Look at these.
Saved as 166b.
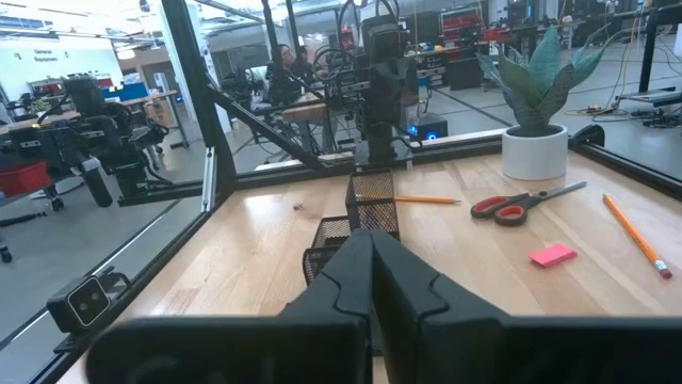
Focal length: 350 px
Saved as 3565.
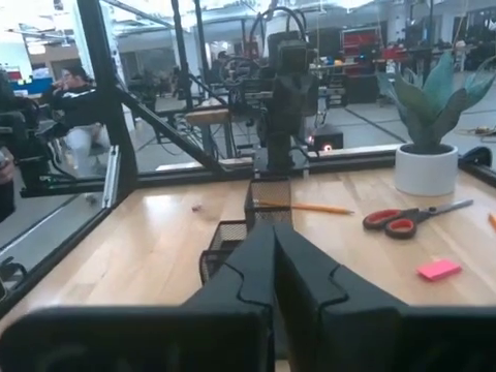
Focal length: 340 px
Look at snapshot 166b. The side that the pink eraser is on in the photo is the right.
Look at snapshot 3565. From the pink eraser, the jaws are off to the left as seen in the photo.
